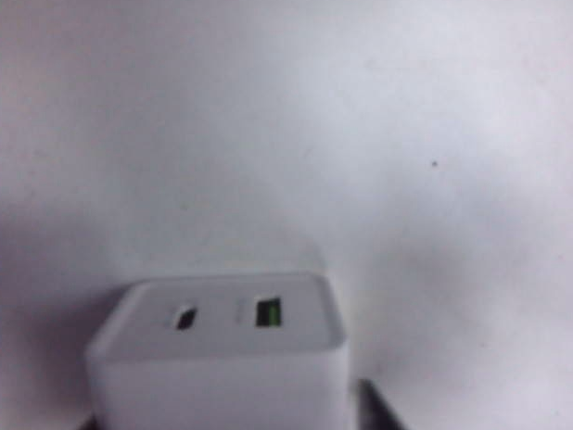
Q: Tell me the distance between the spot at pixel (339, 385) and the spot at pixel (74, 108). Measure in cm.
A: 7.1
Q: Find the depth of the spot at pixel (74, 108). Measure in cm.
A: 8.3
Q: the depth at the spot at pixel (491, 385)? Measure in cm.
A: 10.4
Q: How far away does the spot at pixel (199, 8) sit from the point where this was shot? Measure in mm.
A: 78
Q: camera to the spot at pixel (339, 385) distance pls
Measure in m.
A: 0.068
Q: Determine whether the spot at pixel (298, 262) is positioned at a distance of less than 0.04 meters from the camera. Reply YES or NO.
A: NO.
